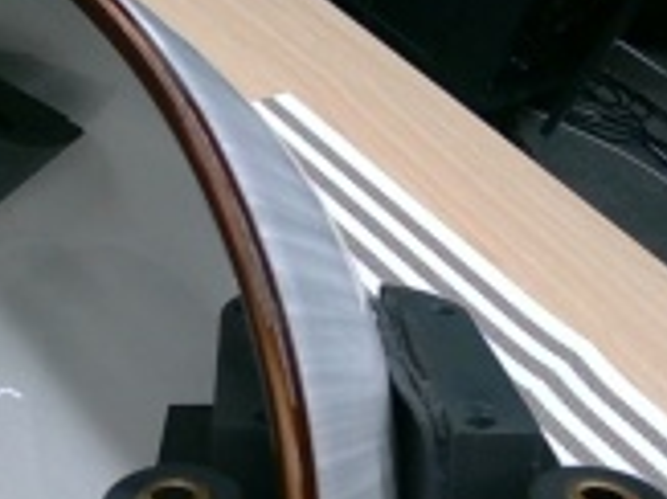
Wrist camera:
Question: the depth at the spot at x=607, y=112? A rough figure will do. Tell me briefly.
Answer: 225 cm from the camera.

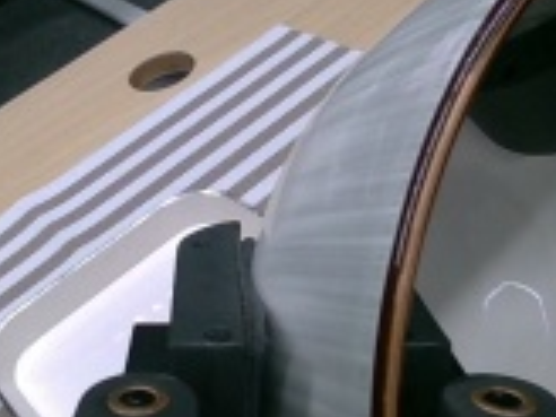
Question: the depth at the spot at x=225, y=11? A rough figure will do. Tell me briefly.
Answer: 58 cm from the camera.

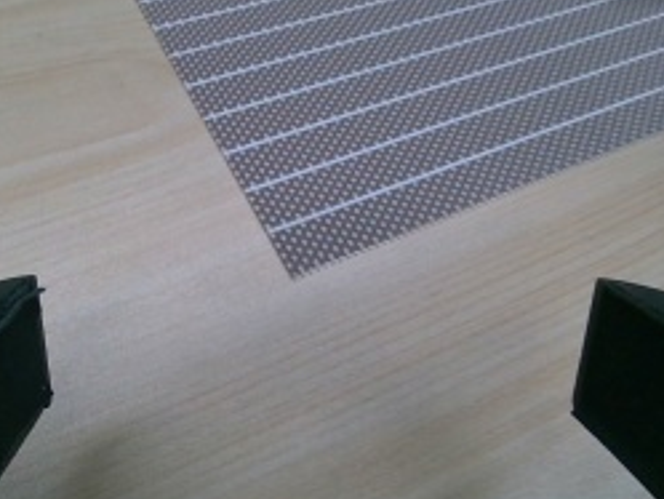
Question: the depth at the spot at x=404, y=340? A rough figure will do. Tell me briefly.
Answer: 13 cm from the camera.

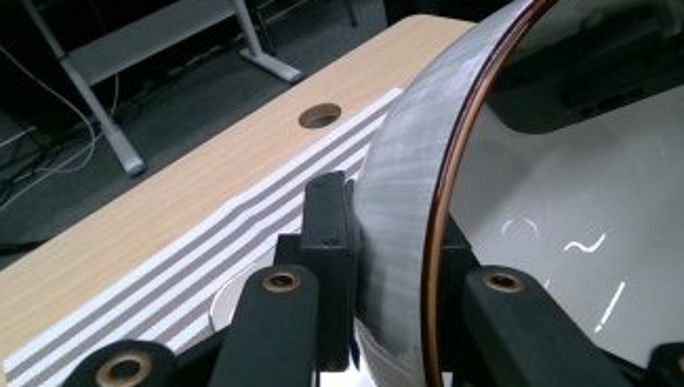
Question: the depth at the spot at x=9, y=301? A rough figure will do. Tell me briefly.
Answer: 40 cm from the camera.

